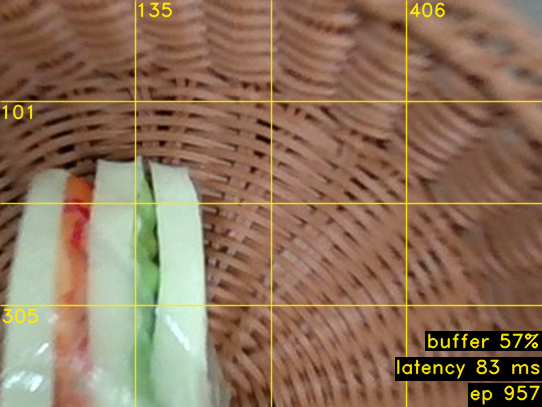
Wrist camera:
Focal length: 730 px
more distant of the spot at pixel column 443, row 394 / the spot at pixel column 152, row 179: The spot at pixel column 443, row 394
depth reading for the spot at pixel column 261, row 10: 192 millimetres
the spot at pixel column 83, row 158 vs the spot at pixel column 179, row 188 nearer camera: The spot at pixel column 179, row 188
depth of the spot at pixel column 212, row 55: 210 millimetres
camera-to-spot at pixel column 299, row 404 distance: 226 millimetres
